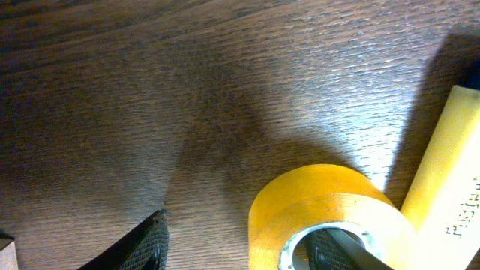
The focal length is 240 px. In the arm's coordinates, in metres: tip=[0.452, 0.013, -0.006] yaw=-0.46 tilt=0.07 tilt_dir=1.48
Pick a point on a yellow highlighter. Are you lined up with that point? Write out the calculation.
Yellow highlighter: at (440, 210)
Spot straight below the gripper: (237, 218)
Offset right in the picture: about 0.067 m
Offset up in the picture: about 0.014 m
Picture right, in the arm's axes = (cos(yaw), sin(yaw)) = (cos(-0.46), sin(-0.46)) = (0.896, -0.444)
Picture up, in the arm's axes = (-sin(yaw), cos(yaw)) = (0.444, 0.896)
Move = offset right * picture right + offset up * picture up = 0.067 * (0.896, -0.444) + 0.014 * (0.444, 0.896) = (0.066, -0.017) m
Target = tip + move = (0.452, 0.013) + (0.066, -0.017) = (0.518, -0.004) m
Distance to move = sqrt(0.066^2 + (-0.017)^2) = 0.068 m
Lined up (within 0.02 m)? 0.068 >= 0.02, so no
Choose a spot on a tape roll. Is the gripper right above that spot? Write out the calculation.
Tape roll: at (322, 196)
Spot straight below the gripper: (237, 218)
Offset right in the picture: about 0.026 m
Offset up in the picture: about 0.023 m
Picture right, in the arm's axes = (cos(yaw), sin(yaw)) = (cos(-0.46), sin(-0.46)) = (0.896, -0.444)
Picture up, in the arm's axes = (-sin(yaw), cos(yaw)) = (0.444, 0.896)
Move = offset right * picture right + offset up * picture up = 0.026 * (0.896, -0.444) + 0.023 * (0.444, 0.896) = (0.034, 0.009) m
Target = tip + move = (0.452, 0.013) + (0.034, 0.009) = (0.486, 0.022) m
Distance to move = sqrt(0.034^2 + 0.009^2) = 0.035 m
Lined up (within 0.02 m)? 0.035 >= 0.02, so no
